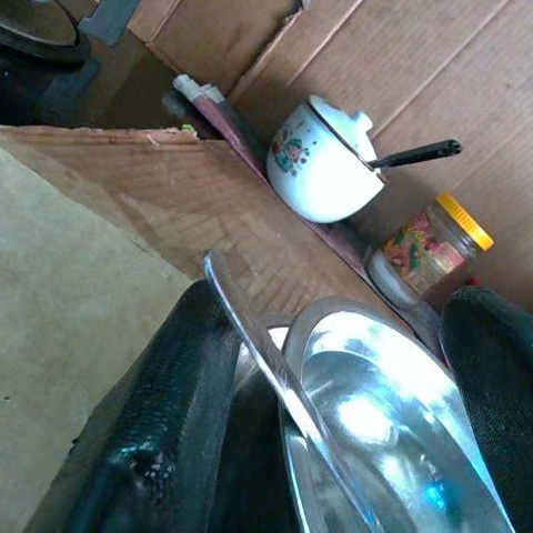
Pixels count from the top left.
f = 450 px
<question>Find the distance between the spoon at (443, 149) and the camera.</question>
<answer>Around 36.0 centimetres.</answer>
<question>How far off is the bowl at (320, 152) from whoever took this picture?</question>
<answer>41.1 centimetres or so.</answer>
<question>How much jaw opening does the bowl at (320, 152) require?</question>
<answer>11.5 centimetres or so.</answer>
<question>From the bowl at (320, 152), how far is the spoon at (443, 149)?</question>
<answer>roughly 11.0 centimetres</answer>
